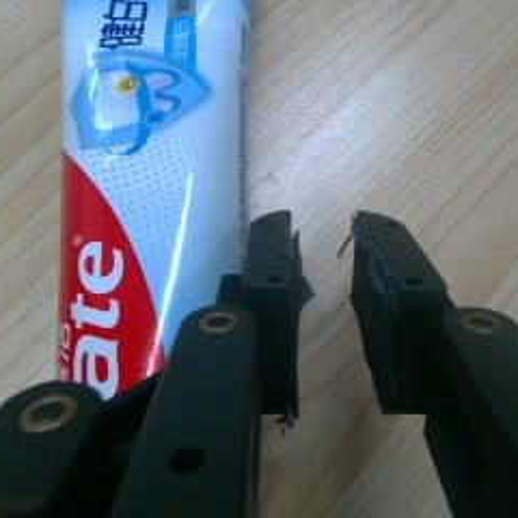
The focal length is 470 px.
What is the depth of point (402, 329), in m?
0.079
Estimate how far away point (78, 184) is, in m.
0.103
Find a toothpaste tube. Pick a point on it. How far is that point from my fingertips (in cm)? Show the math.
Where the fingertips would meet: at (335, 267), depth ≈ 11.2 cm
Toothpaste tube: at (152, 52), depth ≈ 10.8 cm
Ahead = object depth - fingertip depth = 10.8 - 11.2 = -0.4 cm
Right of the fingertips ≈ -4.3 cm
Down from the fingertips ≈ -5.0 cm
Straight-line distance = √(ahead² + right² + down²) = √((-0.4)² + (-4.3)² + (-5.0)²) = 6.6 cm
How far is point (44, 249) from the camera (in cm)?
12.0
